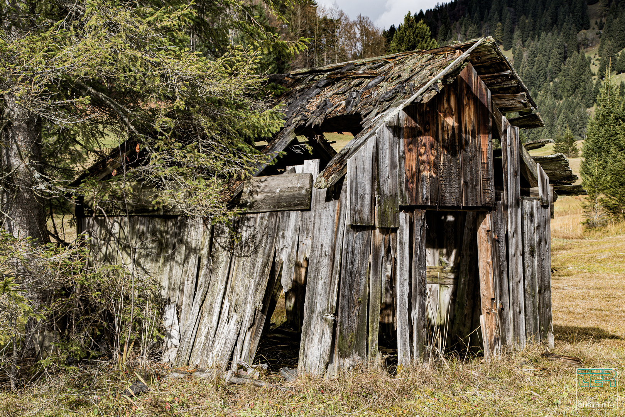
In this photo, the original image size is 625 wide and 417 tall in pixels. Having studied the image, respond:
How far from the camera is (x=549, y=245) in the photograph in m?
7.80

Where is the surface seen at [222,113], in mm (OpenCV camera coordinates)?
(-1179, -1244, 5625)

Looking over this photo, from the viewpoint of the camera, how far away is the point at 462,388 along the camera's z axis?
502 cm

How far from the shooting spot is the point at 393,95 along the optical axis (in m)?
5.57

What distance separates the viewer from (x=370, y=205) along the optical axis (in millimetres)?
5152

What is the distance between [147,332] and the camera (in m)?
5.96

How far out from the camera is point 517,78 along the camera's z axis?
5973 mm

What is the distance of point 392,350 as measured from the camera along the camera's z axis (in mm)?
7242

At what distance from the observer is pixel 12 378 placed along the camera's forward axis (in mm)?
5148

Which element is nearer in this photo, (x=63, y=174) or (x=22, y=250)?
(x=22, y=250)

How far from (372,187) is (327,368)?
220 centimetres

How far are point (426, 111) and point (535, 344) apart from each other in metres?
4.17

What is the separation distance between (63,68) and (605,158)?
30487mm

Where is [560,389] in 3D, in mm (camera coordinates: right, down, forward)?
(2991, 2181, 5188)

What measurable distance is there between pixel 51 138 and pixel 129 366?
4412mm

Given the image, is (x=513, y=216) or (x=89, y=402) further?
(x=513, y=216)

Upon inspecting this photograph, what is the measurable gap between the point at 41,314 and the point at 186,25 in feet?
14.0

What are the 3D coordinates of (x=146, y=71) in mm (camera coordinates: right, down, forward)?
(-1958, -1616, 5078)

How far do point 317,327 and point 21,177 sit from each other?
4.15 metres

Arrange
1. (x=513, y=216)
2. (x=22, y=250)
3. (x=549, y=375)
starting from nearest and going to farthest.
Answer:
(x=22, y=250)
(x=549, y=375)
(x=513, y=216)

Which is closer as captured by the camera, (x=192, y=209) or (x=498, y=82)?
(x=192, y=209)

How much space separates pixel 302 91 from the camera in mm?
7004

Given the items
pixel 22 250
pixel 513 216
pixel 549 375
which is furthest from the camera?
pixel 513 216
